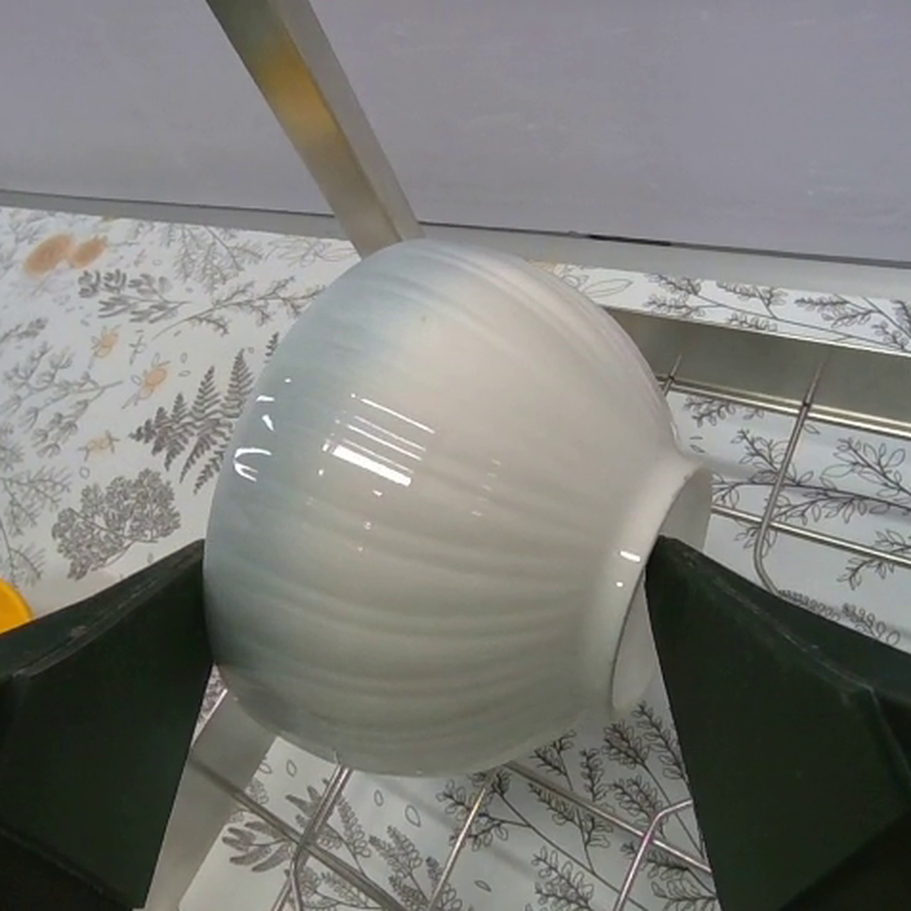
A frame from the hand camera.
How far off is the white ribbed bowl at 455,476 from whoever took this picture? 11.8cm.
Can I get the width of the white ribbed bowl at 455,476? 7.2cm.
